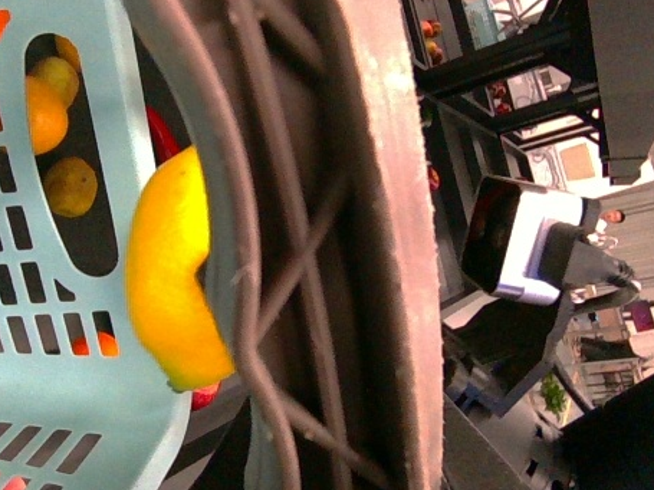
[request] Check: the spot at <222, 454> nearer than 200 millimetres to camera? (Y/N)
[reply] Y
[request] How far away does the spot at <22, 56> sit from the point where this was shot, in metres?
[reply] It's roughly 0.233 metres from the lens.
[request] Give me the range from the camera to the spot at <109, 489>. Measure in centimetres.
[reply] It's roughly 22.2 centimetres from the lens.
